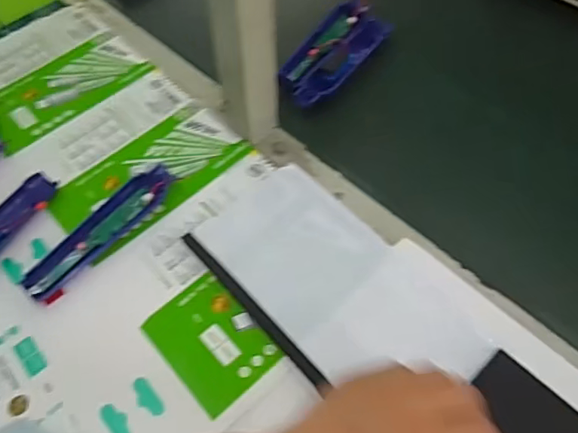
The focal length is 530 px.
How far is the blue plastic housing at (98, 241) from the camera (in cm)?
50.1
